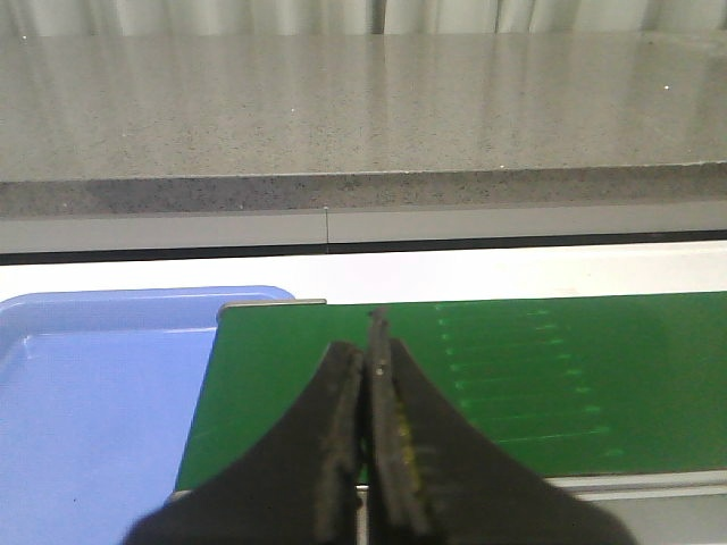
[request] Give me the range from the camera to pixel (35, 357). Use a full sentence.
[reply] Along the camera's viewing axis, pixel (35, 357) is 18.1 inches out.
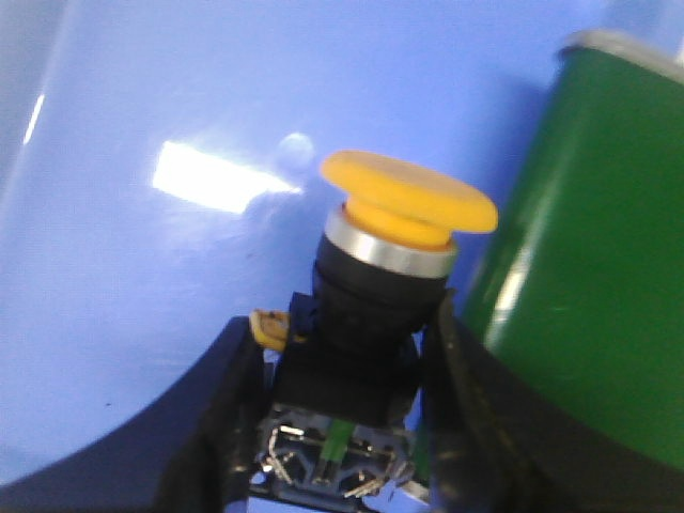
[request] Give me the range from the camera to pixel (398, 351). Use a full sentence.
[reply] Along the camera's viewing axis, pixel (398, 351) is 4.6 inches out.
